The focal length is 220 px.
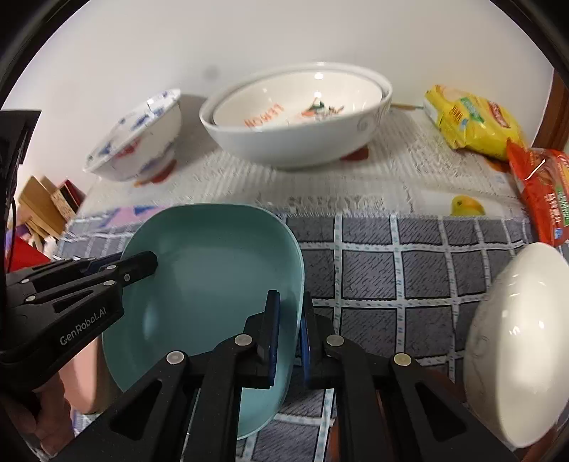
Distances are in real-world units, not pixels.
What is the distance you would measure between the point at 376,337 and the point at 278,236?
87mm

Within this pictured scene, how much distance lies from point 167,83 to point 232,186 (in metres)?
0.253

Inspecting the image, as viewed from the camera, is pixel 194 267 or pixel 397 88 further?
pixel 397 88

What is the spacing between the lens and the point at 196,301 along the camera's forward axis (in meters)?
0.141

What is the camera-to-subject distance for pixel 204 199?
208mm

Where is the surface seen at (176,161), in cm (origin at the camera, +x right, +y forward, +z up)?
(-16.0, 26.7, 11.5)

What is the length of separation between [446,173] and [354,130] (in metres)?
0.119

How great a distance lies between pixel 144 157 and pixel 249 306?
0.727ft

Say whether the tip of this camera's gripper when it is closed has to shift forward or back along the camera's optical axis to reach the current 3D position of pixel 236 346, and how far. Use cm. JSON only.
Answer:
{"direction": "back", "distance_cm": 5.8}

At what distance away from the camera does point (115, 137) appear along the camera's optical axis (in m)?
0.253

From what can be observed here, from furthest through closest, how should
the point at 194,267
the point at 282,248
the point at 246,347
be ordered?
the point at 194,267, the point at 282,248, the point at 246,347

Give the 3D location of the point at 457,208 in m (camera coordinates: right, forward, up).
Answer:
(0.142, 0.144, 0.028)

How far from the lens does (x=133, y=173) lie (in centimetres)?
21.9

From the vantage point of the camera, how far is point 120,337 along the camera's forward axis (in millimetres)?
117

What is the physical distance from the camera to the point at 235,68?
241 mm

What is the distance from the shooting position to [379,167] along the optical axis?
0.191 m

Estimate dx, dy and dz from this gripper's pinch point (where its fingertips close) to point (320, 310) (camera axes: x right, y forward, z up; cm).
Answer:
(1.9, 0.5, -0.7)

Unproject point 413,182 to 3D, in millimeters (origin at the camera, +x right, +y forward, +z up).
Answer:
(113, 171, 54)

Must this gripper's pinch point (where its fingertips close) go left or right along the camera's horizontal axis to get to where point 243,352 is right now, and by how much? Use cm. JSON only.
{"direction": "left", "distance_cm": 1.7}

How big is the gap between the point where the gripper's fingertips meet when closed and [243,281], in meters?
0.035

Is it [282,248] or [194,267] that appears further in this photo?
[194,267]

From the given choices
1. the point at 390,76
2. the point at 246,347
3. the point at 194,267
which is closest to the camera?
the point at 246,347

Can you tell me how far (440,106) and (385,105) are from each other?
0.443 ft

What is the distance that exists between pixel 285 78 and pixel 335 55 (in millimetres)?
80

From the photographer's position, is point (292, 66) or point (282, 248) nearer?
point (282, 248)

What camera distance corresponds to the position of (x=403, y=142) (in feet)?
0.680

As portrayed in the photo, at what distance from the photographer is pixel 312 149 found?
0.156 meters
